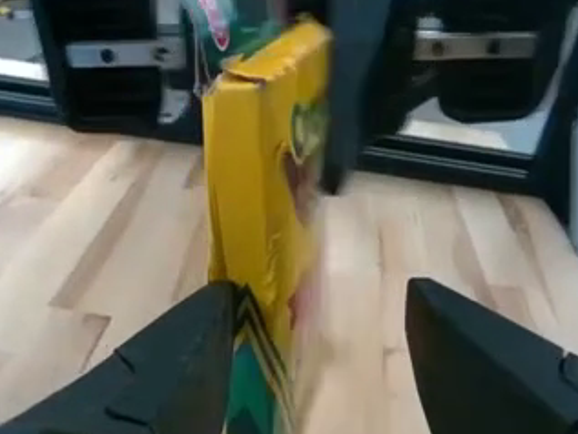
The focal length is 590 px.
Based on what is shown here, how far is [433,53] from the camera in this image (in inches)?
8.51

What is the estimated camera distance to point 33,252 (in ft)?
1.41

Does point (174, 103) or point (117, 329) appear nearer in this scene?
point (174, 103)

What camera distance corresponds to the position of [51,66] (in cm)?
21.5

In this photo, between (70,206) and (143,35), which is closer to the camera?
(143,35)

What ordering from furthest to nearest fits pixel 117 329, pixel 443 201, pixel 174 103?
pixel 443 201
pixel 117 329
pixel 174 103

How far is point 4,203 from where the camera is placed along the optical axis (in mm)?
482

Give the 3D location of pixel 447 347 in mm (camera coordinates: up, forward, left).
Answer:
(-19, 89, -24)

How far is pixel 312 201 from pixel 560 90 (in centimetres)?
52.5

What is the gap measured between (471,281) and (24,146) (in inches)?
17.11

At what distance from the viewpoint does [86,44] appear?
0.21m

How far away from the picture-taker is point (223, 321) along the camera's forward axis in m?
0.09

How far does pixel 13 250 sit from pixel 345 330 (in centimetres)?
24.7

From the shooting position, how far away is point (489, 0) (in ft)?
0.68

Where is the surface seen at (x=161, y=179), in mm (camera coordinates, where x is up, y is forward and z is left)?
(36, 553, 121)

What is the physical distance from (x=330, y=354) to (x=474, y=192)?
1.033ft

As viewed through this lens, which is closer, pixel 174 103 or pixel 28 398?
pixel 174 103

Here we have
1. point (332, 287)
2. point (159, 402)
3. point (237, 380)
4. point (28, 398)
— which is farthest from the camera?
point (332, 287)

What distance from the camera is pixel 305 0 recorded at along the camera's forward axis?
21.0 centimetres

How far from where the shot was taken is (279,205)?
0.362 feet

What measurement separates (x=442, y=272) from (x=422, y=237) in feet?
0.17

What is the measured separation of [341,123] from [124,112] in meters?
0.10

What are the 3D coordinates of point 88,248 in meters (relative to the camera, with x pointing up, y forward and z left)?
(-0.024, 0.442, 0.152)
